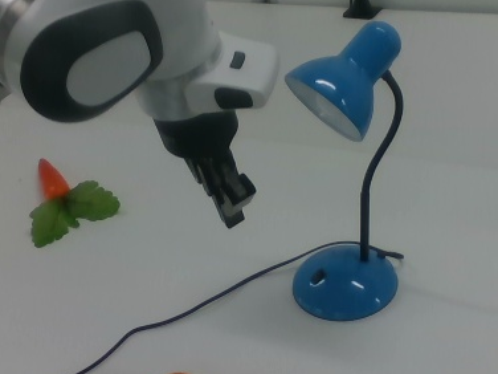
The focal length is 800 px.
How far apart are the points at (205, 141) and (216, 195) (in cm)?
8.8
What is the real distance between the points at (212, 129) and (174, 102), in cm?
5.3
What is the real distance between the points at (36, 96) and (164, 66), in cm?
11.3
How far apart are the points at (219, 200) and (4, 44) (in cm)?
28.5
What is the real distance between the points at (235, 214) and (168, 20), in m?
0.262
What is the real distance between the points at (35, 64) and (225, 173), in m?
0.233
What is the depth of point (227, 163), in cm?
75.4
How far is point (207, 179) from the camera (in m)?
0.778
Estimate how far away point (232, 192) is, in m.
0.748
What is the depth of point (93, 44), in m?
0.578
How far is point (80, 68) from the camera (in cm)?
58.0
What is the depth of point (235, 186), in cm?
75.1
